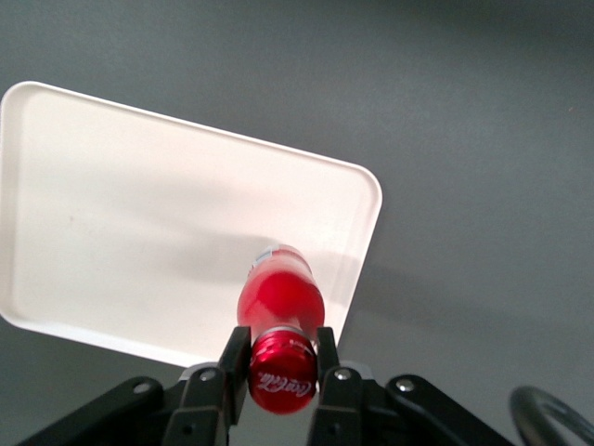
Prompt: distance from camera to the tray seen at 121,203?
(A) 4.0 inches (B) 14.0 inches (C) 6.0 inches (D) 9.2 inches
Response: (B) 14.0 inches

Prompt: Give the depth of the coke bottle seen at 280,295 relative to the camera.
(A) 7.4 inches (B) 4.0 inches (C) 2.1 inches
Response: (A) 7.4 inches

Prompt: Please report the distance between the lens and the surface at 294,60.
(A) 4.8 inches (B) 7.8 inches (C) 3.0 inches (D) 12.7 inches
Response: (D) 12.7 inches

Prompt: Quick one: the surface at 356,395 or the surface at 445,364, which is farther out from the camera?
(A) the surface at 445,364 (B) the surface at 356,395
Response: (A) the surface at 445,364

